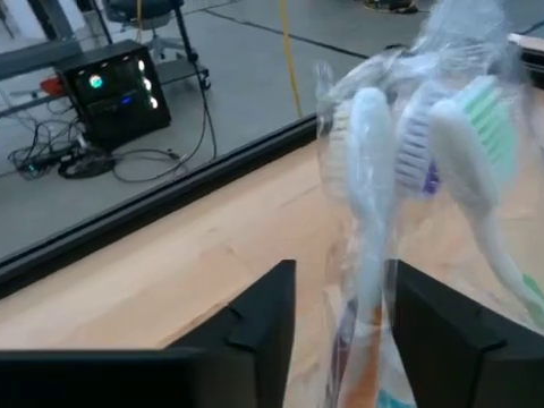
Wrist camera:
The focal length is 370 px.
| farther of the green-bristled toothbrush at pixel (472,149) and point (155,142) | point (155,142) |
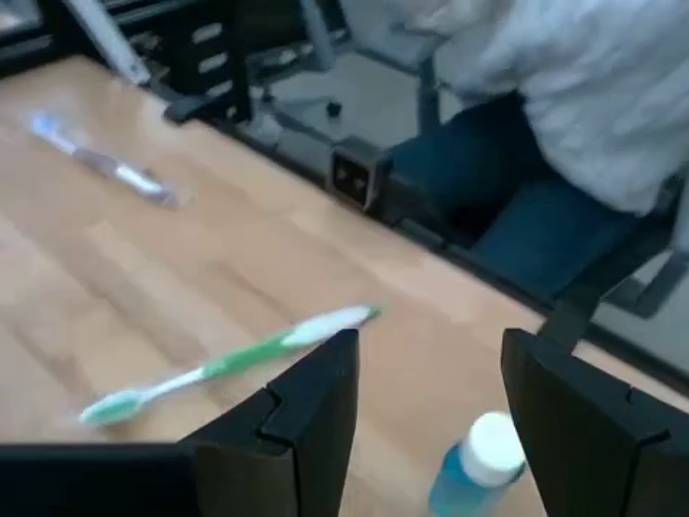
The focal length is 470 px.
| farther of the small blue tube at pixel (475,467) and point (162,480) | small blue tube at pixel (475,467) |
